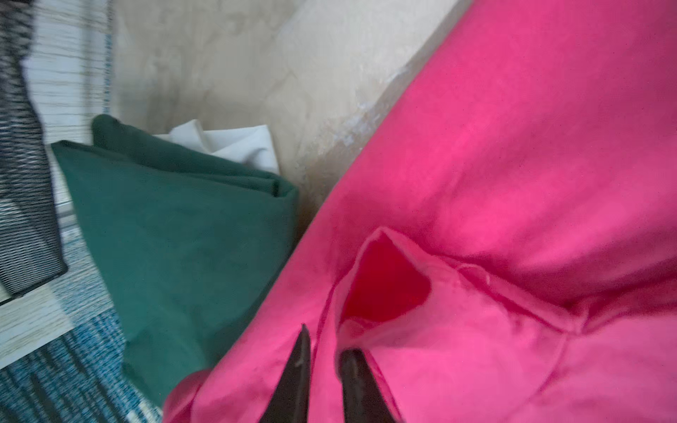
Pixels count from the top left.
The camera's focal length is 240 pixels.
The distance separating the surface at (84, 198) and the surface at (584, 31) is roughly 0.294 m.
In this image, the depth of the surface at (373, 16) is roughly 0.110 m.
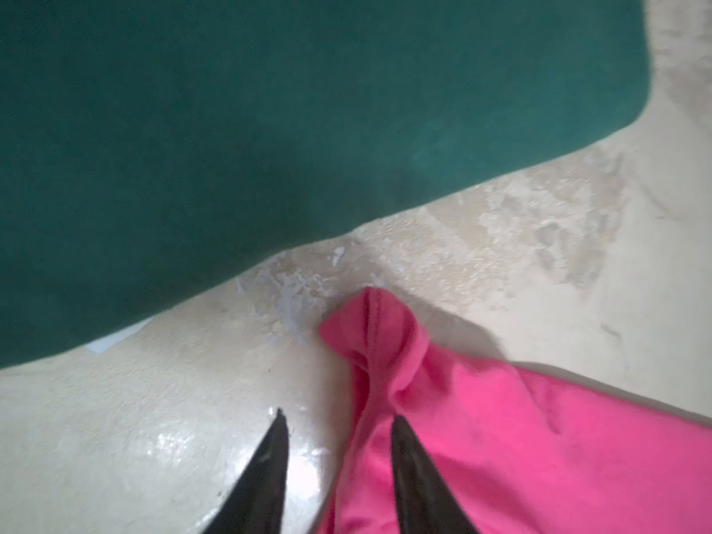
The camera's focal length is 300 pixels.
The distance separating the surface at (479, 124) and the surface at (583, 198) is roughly 0.125 m.
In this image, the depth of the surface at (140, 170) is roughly 0.064 m.
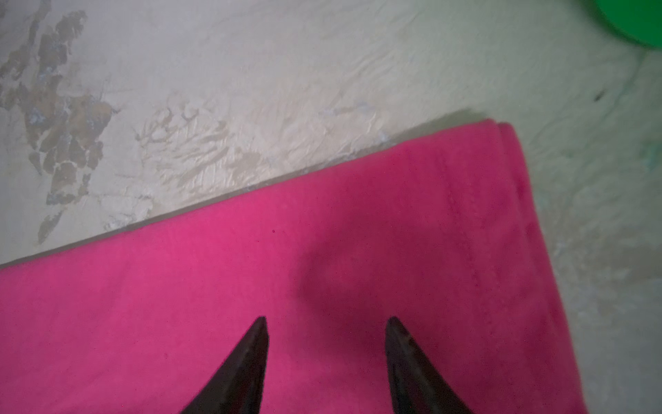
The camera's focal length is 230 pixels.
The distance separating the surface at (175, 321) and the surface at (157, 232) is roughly 0.050 m.
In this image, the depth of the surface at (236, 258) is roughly 0.126 m.
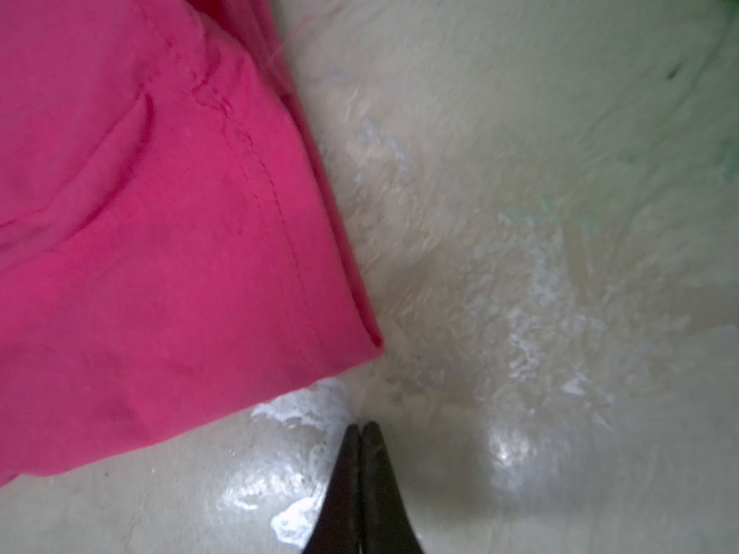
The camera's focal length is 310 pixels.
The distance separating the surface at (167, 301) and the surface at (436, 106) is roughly 0.100 m.
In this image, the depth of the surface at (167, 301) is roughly 0.098 m.
